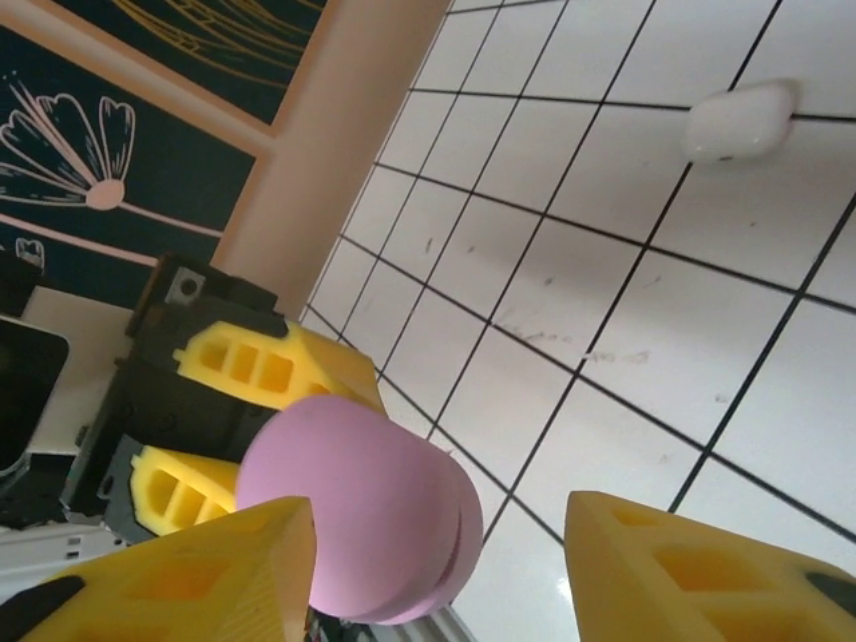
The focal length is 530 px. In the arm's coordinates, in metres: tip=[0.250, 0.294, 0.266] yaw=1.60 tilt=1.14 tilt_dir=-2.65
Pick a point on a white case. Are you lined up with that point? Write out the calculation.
White case: at (738, 122)
Going straight down, the gripper lands at: (810, 567)
Error right in the picture ≈ 0.044 m (as if seen from straight overhead; perspective puts the point's pixel left of the landing spot)
Error up in the picture ≈ 0.243 m
Picture right, in the arm's axes = (cos(yaw), sin(yaw)) = (cos(1.60), sin(1.60)) = (-0.029, 1.000)
Picture up, in the arm's axes = (-sin(yaw), cos(yaw)) = (-1.000, -0.029)
Move = error right · picture right + error up · picture up = 0.044 · (-0.029, 1.000) + 0.243 · (-1.000, -0.029) = (-0.244, 0.037) m
Goal = tip + move = (0.250, 0.294) + (-0.244, 0.037) = (0.006, 0.331) m
Distance to move = √((-0.244)² + 0.037²) = 0.247 m
Lined up (within 0.02 m)? 0.247 ≥ 0.02, so no
